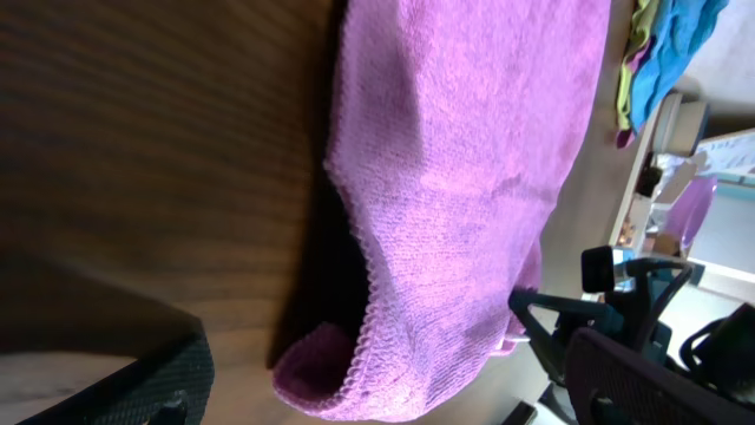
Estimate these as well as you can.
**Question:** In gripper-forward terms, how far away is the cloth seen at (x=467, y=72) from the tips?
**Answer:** 9.8 centimetres

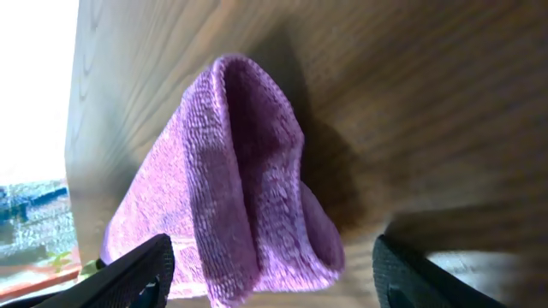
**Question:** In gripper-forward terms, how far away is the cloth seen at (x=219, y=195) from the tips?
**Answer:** 0.9 centimetres

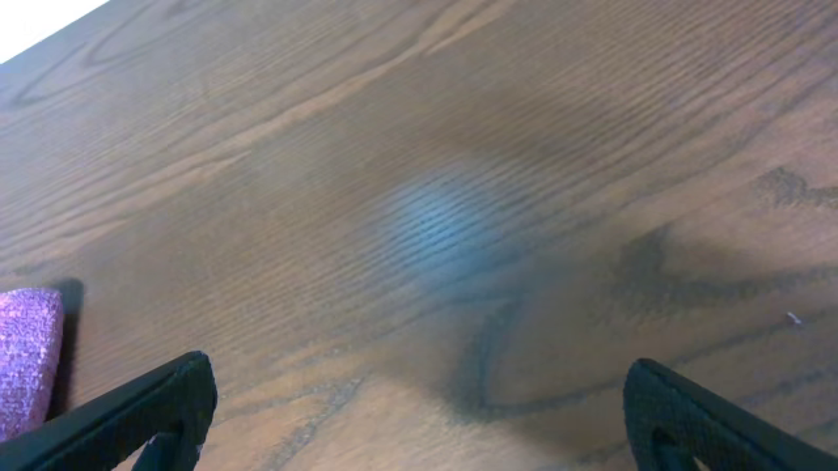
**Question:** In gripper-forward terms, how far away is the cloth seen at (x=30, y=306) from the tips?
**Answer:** 14.6 centimetres

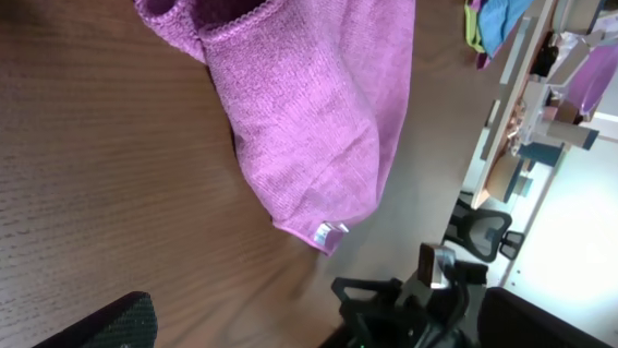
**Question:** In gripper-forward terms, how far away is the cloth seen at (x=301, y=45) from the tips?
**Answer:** 10.4 centimetres

